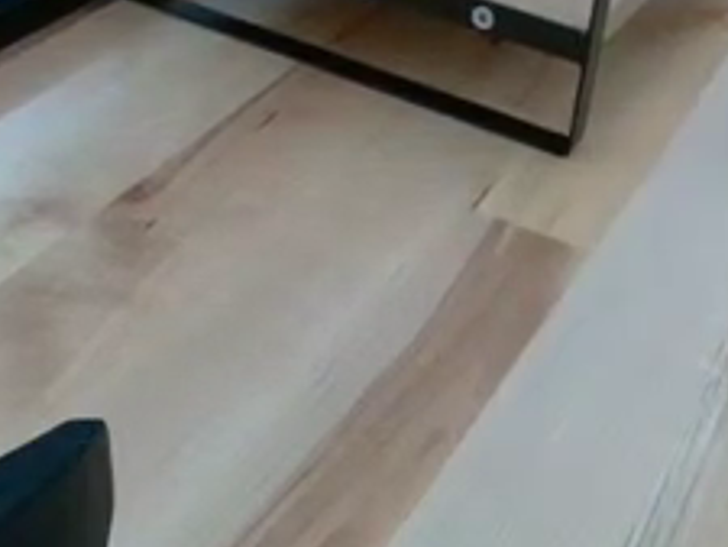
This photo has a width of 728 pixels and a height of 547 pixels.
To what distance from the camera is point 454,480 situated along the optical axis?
9.89 inches

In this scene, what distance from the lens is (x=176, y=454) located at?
0.830ft

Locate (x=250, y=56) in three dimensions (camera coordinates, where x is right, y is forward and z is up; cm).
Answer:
(-4.4, 40.9, 8.4)

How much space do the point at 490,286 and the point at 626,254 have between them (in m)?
0.05

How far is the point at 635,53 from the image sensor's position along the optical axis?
425mm

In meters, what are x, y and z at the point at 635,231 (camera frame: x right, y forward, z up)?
(0.086, 0.334, 0.013)

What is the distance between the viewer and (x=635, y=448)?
0.862 ft

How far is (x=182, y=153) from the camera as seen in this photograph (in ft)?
1.18

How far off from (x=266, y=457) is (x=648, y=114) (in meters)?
0.21

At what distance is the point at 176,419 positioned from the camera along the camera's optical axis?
262 mm

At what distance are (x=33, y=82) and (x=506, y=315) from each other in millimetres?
203

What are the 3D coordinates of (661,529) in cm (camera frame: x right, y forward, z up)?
(6.9, 24.3, -5.9)

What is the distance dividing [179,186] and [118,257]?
4.1cm

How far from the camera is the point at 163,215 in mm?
331

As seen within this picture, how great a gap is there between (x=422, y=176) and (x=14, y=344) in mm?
145

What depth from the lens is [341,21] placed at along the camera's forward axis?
1.394 ft

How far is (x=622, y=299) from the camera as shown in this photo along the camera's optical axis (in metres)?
0.31
